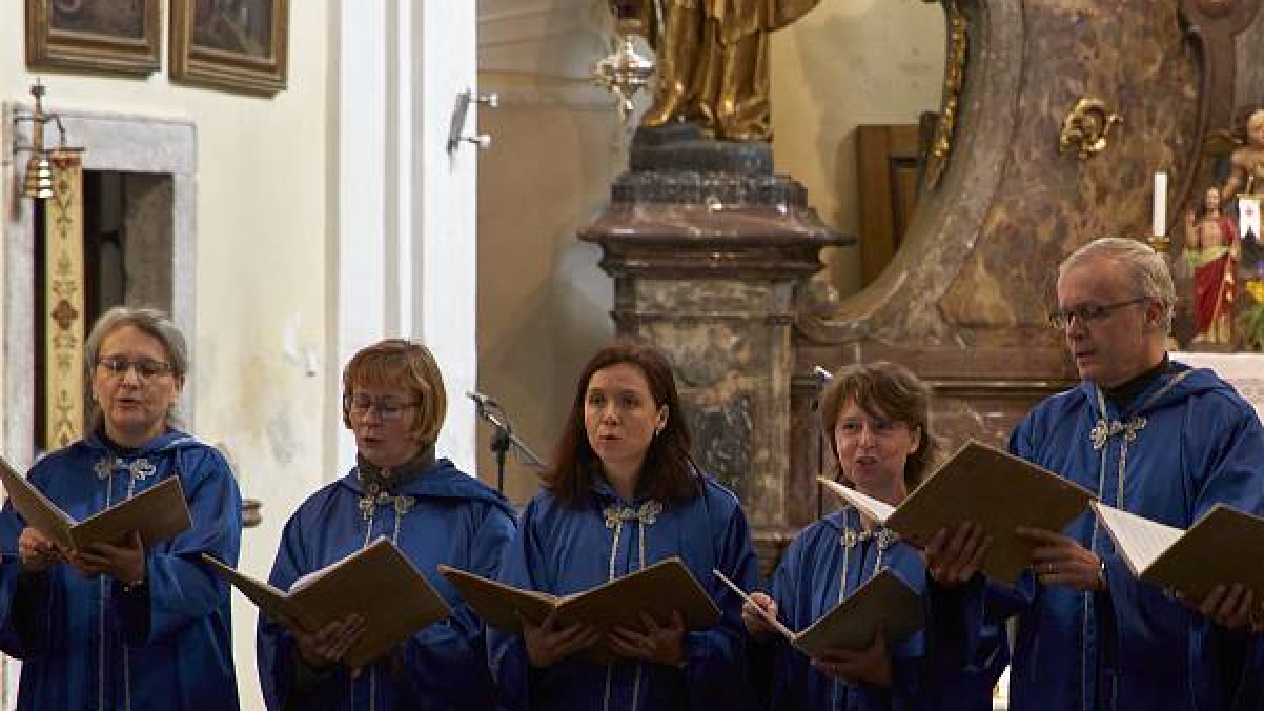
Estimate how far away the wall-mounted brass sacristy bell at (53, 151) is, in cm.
853.1
